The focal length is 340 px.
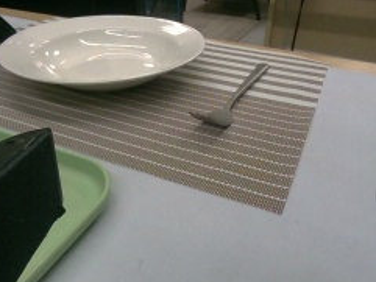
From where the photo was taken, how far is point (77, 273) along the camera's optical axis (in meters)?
0.175

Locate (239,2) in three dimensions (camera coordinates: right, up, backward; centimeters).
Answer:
(57.3, 153.9, -377.3)

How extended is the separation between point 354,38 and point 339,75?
1.187 meters

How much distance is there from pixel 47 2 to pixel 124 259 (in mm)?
1334

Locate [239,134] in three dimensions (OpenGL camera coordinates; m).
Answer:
(0.043, 0.005, -0.284)

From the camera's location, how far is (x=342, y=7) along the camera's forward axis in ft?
4.460

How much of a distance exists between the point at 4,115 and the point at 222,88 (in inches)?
8.30

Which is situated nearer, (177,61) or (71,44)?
(177,61)

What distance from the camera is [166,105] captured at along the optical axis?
12.84 inches

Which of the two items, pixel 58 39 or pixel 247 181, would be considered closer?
pixel 247 181

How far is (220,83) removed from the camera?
0.371 meters

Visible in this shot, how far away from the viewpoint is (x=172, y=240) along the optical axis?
193 mm

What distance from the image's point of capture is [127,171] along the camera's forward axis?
24.4cm

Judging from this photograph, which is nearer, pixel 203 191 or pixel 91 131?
pixel 203 191

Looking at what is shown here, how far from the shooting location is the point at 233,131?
0.948 ft

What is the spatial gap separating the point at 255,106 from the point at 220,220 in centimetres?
15.3

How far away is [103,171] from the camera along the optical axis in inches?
8.68
